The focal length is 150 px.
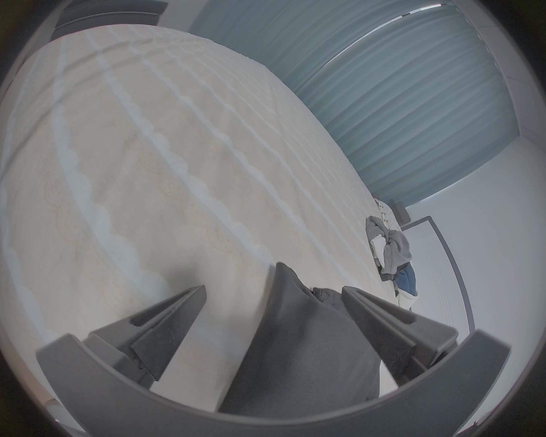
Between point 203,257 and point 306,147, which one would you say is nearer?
point 203,257

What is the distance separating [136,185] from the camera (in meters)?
0.08

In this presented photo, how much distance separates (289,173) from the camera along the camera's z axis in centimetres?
23.3

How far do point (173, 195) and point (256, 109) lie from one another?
0.27 m

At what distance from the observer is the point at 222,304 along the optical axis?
9.2 centimetres

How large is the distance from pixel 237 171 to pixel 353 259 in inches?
10.91

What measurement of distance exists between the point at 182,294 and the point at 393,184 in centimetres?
184.3

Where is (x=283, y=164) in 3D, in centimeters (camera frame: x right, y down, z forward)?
(1.9, -8.9, 23.2)

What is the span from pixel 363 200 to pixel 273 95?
62.1 centimetres

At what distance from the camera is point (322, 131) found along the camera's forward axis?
0.79 meters

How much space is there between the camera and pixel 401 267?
1.565 ft

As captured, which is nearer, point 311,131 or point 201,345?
point 201,345

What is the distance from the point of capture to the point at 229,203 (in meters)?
0.13

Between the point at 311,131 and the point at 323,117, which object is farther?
the point at 323,117

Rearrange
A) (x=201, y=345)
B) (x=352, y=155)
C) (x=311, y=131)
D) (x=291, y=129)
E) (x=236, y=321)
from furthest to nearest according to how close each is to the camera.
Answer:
1. (x=352, y=155)
2. (x=311, y=131)
3. (x=291, y=129)
4. (x=236, y=321)
5. (x=201, y=345)

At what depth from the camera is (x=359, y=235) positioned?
37.2cm

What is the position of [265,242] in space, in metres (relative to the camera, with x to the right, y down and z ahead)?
(-0.006, 0.023, 0.143)

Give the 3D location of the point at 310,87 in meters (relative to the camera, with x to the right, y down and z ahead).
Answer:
(0.340, -1.171, 1.016)

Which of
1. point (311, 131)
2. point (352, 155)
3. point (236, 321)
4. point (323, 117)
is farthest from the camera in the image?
point (352, 155)

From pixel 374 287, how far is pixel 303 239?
31.0 centimetres

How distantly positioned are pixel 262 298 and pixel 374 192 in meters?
1.76

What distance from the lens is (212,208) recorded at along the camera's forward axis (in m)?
0.12

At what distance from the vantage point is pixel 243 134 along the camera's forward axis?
0.19m
